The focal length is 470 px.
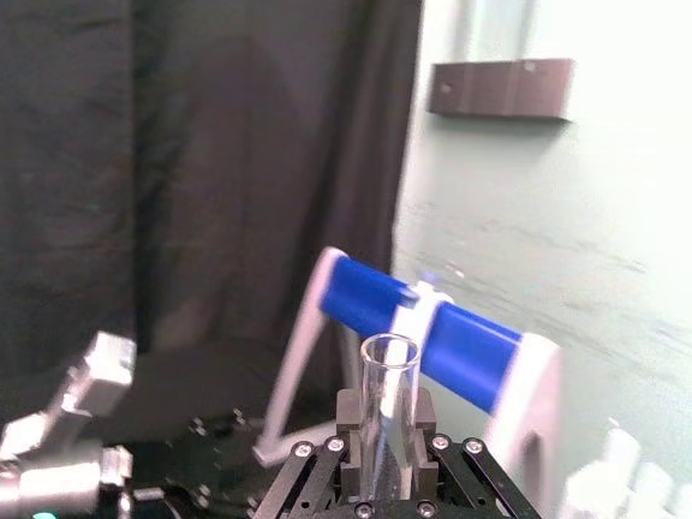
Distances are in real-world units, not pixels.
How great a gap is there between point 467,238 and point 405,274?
17.8cm

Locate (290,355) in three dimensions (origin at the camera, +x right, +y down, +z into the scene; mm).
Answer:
(-69, 118, 588)

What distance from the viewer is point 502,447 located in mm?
361

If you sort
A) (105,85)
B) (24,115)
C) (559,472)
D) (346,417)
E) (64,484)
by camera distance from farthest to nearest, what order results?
(559,472) > (105,85) > (24,115) > (64,484) > (346,417)

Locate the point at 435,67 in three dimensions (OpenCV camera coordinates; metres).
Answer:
(0.159, -0.341, 0.833)

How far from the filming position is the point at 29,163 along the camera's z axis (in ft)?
2.07

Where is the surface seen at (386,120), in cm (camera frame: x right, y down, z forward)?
(7.6, -26.3, 89.2)

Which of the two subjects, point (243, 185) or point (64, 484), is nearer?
point (64, 484)

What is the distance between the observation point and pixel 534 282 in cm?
78.7

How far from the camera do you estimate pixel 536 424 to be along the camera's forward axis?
0.38 m

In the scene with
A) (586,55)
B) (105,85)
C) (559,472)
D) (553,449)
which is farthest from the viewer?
(559,472)

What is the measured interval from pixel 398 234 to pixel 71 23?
66.9 cm

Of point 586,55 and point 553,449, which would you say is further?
point 586,55

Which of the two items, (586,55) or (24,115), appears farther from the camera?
(586,55)

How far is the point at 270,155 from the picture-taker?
838 mm

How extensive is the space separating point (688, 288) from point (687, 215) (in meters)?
0.10

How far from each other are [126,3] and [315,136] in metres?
0.36

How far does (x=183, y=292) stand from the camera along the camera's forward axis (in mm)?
837

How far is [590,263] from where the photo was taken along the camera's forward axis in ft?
2.35

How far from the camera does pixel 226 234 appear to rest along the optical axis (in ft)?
2.77

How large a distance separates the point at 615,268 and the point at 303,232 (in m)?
0.53

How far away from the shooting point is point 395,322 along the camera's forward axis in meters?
0.44

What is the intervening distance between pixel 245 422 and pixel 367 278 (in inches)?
7.67
